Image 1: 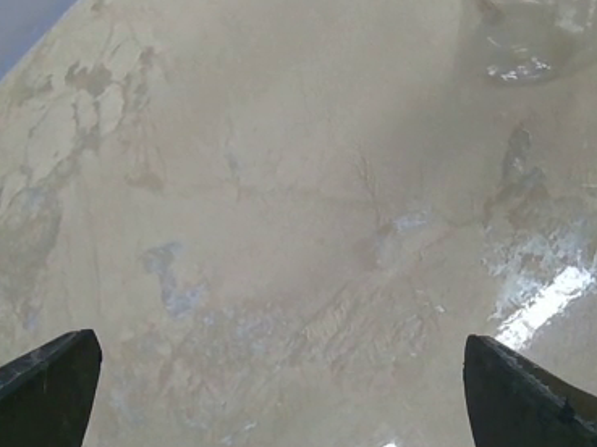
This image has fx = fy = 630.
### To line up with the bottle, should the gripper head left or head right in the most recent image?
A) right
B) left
A)

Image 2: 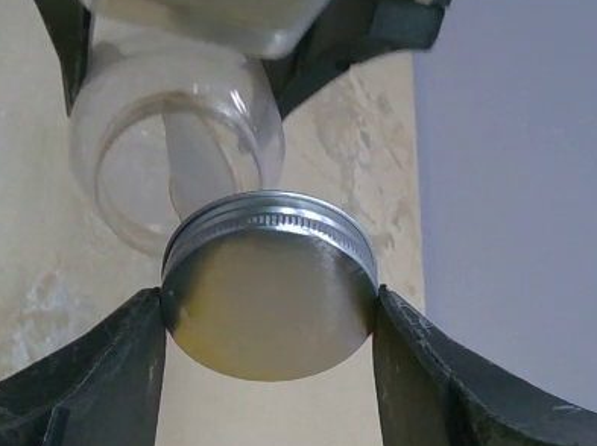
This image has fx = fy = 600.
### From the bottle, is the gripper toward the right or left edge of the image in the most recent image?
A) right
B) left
A)

